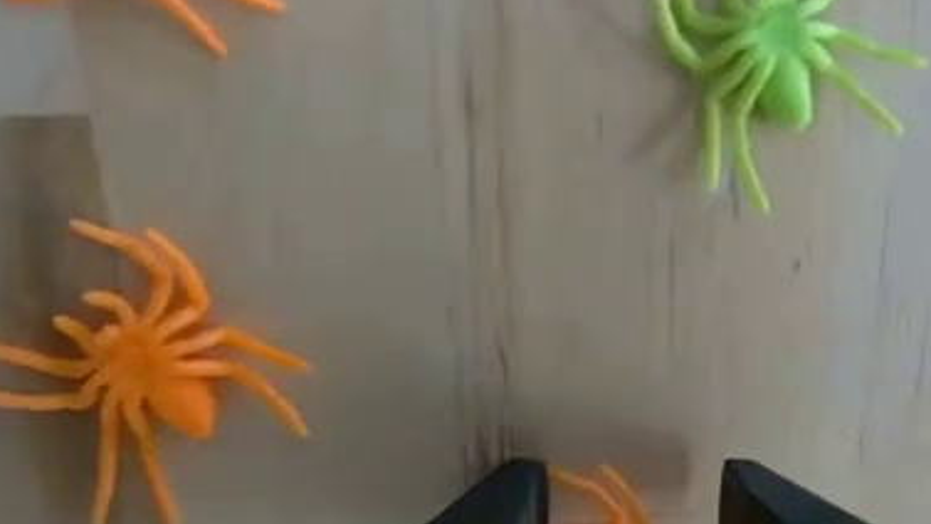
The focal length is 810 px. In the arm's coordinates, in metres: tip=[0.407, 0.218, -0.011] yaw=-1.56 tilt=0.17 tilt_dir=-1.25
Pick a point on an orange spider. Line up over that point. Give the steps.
Orange spider: pixel (144, 369)
Going straight down, the gripper lands at: (636, 492)
Error right in the picture ≈ -0.057 m
Error up in the picture ≈ 0.024 m
Picture right, in the arm's axes = (cos(yaw), sin(yaw)) = (cos(-1.56), sin(-1.56)) = (0.011, -1.000)
Picture up, in the arm's axes = (-sin(yaw), cos(yaw)) = (1.000, 0.011)
Move = error right * picture right + error up * picture up = -0.057 * (0.011, -1.000) + 0.024 * (1.000, 0.011) = (0.023, 0.057) m
Goal = tip + move = (0.407, 0.218) + (0.023, 0.057) = (0.430, 0.275) m
Length of the move = sqrt(0.023^2 + 0.057^2) = 0.061 m
Already lined up (within 0.02 m)? 0.061 >= 0.02, so no
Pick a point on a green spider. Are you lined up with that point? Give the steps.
Green spider: pixel (771, 38)
Going straight down, the gripper lands at: (636, 492)
Error right in the picture ≈ 0.013 m
Error up in the picture ≈ 0.057 m
Picture right, in the arm's axes = (cos(yaw), sin(yaw)) = (cos(-1.56), sin(-1.56)) = (0.011, -1.000)
Picture up, in the arm's axes = (-sin(yaw), cos(yaw)) = (1.000, 0.011)
Move = error right * picture right + error up * picture up = 0.013 * (0.011, -1.000) + 0.057 * (1.000, 0.011) = (0.057, -0.012) m
Goal = tip + move = (0.407, 0.218) + (0.057, -0.012) = (0.464, 0.206) m
Length of the move = sqrt(0.057^2 + (-0.012)^2) = 0.058 m
Lined up (within 0.02 m)? 0.058 >= 0.02, so no
